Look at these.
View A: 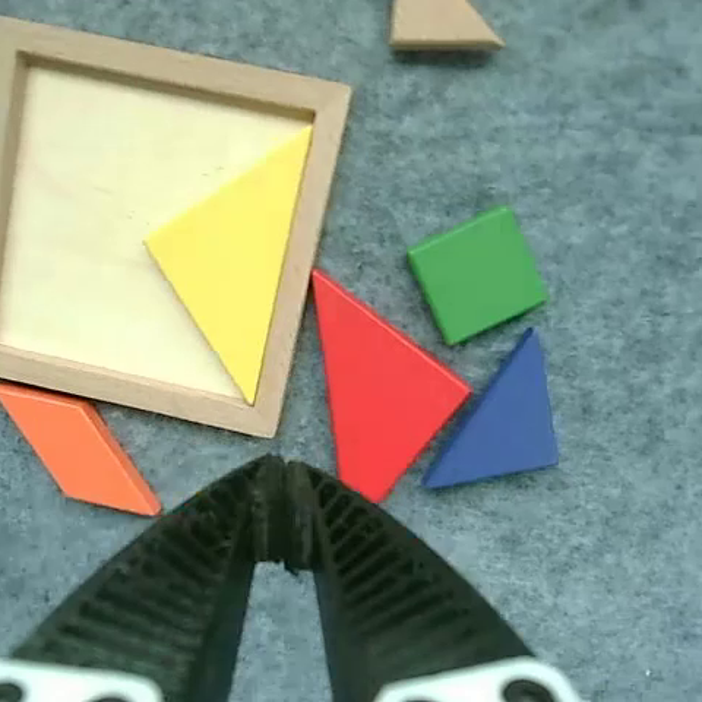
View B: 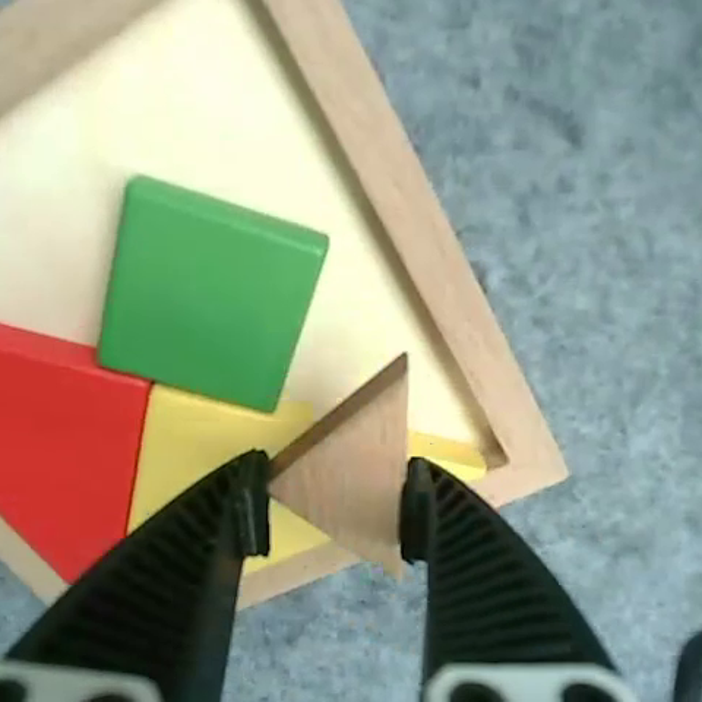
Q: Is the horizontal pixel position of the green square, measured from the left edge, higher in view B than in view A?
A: No
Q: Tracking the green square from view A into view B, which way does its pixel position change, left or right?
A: Left
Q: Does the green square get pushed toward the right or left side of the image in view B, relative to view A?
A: Left
